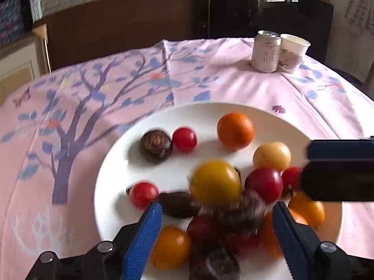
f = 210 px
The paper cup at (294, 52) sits 17.0 inches from the camera.
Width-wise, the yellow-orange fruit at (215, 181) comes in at 1.6 inches.
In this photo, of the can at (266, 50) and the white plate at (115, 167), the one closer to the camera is the white plate.
